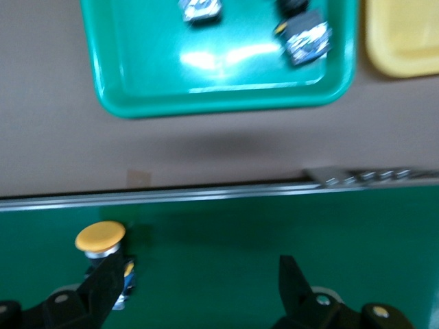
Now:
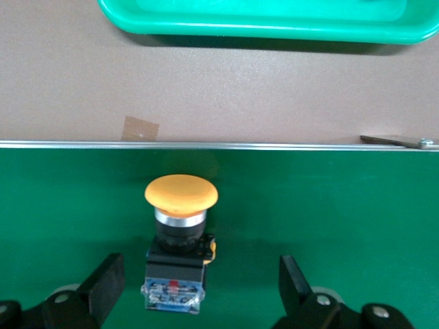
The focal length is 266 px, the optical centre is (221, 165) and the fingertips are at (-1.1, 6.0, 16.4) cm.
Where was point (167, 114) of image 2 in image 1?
[157, 165]
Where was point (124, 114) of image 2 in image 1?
[125, 168]
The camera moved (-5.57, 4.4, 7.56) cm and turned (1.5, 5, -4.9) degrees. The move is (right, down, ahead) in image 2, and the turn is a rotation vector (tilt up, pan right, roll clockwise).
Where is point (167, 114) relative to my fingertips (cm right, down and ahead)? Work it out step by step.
Match in image 1: (157, 165)
Lens distortion: small
Without the rotation = (157, 165) rotated by (-1.5, -5, 4.9) degrees = (132, 165)
Disparity in y = 165 - 114 = 51 px
Pixels from centre = 165 - 165 = 0 px
Depth = (focal length * move down - pixels from centre * move ahead) / disparity = (266 * 4.4 - 0 * 7.56) / 51 = (1170.4 - 0) / 51 = 1170.4 / 51 = 22.9 cm
Right of the camera = (x - centre x) * depth / focal length = (167 - 221) * 22.9 / 266 = -4.6 cm
Down from the camera = (y - centre y) * depth / focal length = (114 - 165) * 22.9 / 266 = -4.4 cm
Offset = (right, down, depth) - fingertips = (-4.6, -4.4, 22.9) - (-1.1, 6.0, 16.4) = (-3.5, -10.4, 6.5) cm
Between the fingers? no
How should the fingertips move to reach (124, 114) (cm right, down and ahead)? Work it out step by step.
Match in image 1: (125, 168)
Lens distortion: small
Without the rotation = (125, 168) rotated by (-1.5, -5, 4.9) degrees = (98, 166)
Disparity in y = 166 - 114 = 52 px
Pixels from centre = 166 - 165 = 1 px
Depth = (focal length * move down - pixels from centre * move ahead) / disparity = (266 * 4.4 - 1 * 7.56) / 52 = (1170.4 - 7.56) / 52 = 1162.84 / 52 = 22.4 cm
Right of the camera = (x - centre x) * depth / focal length = (124 - 221) * 22.4 / 266 = -8.2 cm
Down from the camera = (y - centre y) * depth / focal length = (114 - 165) * 22.4 / 266 = -4.3 cm
Offset = (right, down, depth) - fingertips = (-8.2, -4.3, 22.4) - (-1.1, 6.0, 16.4) = (-7.1, -10.3, 6.0) cm
Between the fingers? no
